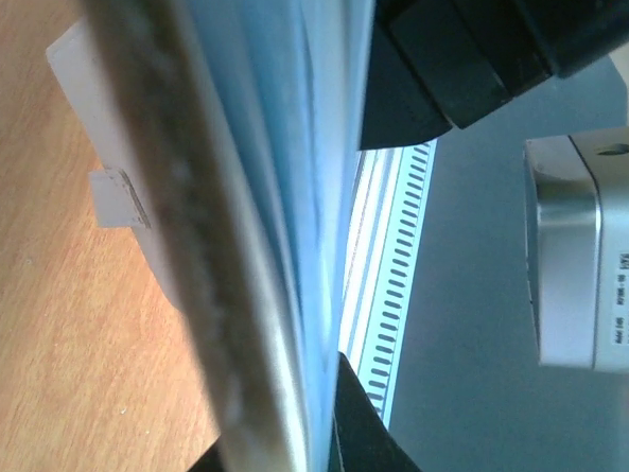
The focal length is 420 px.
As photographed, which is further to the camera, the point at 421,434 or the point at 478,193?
the point at 478,193

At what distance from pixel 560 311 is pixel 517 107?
53.5 cm

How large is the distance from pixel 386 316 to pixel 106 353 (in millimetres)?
251

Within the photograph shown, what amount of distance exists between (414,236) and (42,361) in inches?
13.76

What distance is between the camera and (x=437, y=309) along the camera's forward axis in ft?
1.42

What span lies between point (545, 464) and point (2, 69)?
638 millimetres

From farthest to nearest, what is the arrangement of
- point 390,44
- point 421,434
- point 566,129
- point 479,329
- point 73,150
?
point 566,129, point 479,329, point 421,434, point 73,150, point 390,44

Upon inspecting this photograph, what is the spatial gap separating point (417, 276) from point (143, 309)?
0.27m

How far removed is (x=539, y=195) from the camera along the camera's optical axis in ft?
0.25

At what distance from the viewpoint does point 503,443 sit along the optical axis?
0.43 m

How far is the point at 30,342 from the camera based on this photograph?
0.30 m

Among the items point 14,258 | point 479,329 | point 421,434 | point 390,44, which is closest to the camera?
point 390,44

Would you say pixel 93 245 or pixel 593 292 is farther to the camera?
pixel 93 245

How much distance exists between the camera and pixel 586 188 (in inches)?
2.94

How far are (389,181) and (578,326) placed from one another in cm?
37.2

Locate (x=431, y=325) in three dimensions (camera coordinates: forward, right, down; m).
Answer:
(0.427, 0.118, 0.090)

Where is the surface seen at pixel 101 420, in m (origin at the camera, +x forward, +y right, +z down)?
(0.310, -0.162, 0.140)

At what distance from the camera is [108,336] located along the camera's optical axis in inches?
12.71

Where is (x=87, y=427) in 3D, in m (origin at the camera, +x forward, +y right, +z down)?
(0.306, -0.170, 0.144)

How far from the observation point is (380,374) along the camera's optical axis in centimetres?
39.7

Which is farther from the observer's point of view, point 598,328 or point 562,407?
point 562,407

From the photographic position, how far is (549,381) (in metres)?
0.47

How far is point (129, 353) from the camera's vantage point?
32.6 centimetres
